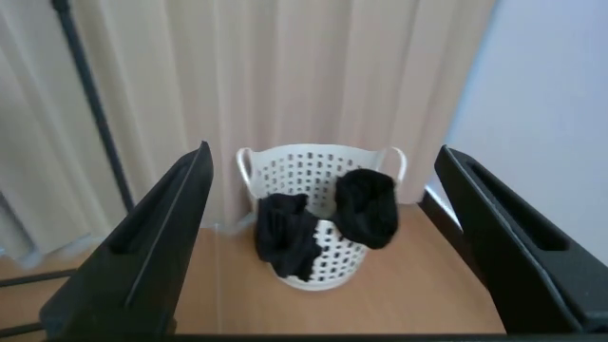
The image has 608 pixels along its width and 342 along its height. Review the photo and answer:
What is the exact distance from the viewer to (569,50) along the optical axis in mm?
709

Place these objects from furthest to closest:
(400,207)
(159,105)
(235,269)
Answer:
(400,207)
(235,269)
(159,105)

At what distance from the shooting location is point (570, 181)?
2.379ft

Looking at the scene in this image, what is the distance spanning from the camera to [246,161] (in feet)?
2.860

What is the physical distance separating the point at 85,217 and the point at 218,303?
50.4cm

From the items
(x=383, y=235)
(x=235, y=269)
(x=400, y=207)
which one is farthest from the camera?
(x=400, y=207)

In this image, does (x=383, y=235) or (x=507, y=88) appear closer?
(x=383, y=235)

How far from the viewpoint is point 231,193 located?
41.01 inches

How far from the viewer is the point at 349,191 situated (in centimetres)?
77.6

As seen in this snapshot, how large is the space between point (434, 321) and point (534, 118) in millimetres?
619

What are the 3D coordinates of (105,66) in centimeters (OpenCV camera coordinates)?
(-48.3, -25.5, 74.2)

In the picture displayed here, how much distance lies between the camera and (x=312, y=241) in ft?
2.370

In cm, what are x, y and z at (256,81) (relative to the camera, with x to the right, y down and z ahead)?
(-13.5, -25.5, 87.5)

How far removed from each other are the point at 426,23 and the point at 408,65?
4.61 inches

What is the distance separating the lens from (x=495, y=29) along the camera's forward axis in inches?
34.79

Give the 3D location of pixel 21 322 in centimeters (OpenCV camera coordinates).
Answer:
(-75.4, 40.3, 81.0)

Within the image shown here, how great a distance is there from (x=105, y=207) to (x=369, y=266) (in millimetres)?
859

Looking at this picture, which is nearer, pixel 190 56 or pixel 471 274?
pixel 190 56

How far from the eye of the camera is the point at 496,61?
889 mm

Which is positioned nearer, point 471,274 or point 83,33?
point 83,33

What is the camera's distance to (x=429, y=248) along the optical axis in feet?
3.677

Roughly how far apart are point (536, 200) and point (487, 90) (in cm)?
34.6

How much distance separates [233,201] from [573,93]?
97.7 centimetres
